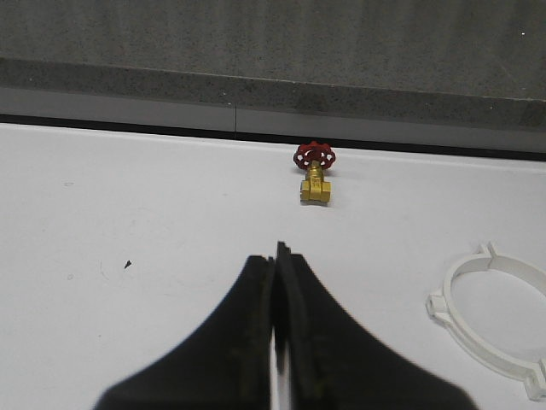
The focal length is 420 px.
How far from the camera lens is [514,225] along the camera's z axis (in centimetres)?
48.8

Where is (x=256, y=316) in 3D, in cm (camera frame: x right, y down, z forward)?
(-0.4, 2.7, 8.6)

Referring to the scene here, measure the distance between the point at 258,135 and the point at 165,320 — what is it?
11.91 inches

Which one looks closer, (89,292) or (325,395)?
(325,395)

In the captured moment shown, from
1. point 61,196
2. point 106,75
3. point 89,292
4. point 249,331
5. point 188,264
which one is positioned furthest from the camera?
point 106,75

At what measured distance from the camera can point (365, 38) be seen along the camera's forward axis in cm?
57.5

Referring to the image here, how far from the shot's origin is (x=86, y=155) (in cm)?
53.9

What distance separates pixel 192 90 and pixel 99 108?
135 millimetres

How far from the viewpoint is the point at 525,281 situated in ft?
1.401

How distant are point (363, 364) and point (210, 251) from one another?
374 millimetres

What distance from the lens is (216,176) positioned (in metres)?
0.523

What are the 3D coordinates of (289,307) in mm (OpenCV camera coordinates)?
(3, 27, 92)

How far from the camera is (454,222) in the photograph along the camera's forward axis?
1.592 feet

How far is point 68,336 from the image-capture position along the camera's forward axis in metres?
0.351

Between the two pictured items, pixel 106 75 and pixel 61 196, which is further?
pixel 106 75

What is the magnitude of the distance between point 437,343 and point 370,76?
0.333 m

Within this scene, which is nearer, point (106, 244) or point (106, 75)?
point (106, 244)

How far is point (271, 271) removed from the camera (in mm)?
114

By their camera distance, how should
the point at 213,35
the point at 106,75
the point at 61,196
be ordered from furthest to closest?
the point at 213,35 > the point at 106,75 > the point at 61,196

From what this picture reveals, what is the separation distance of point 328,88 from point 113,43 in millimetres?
299

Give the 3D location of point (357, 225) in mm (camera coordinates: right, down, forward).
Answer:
(94, 45, 472)

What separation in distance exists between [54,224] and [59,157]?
0.122 metres

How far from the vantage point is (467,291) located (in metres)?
0.412
